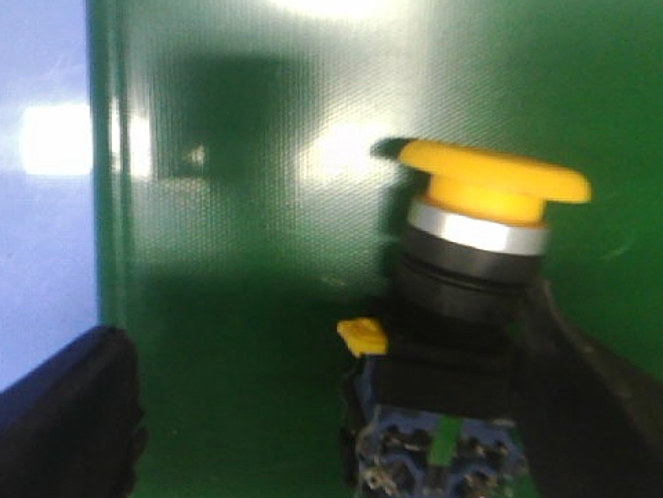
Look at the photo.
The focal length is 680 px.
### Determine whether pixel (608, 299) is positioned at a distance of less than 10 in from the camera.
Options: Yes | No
Yes

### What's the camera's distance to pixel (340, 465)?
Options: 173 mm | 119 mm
173 mm

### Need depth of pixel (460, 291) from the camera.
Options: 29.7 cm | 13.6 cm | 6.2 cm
13.6 cm

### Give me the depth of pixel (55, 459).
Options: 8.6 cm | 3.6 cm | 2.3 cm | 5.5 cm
8.6 cm

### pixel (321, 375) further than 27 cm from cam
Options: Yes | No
No

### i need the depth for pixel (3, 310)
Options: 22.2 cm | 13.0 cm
22.2 cm

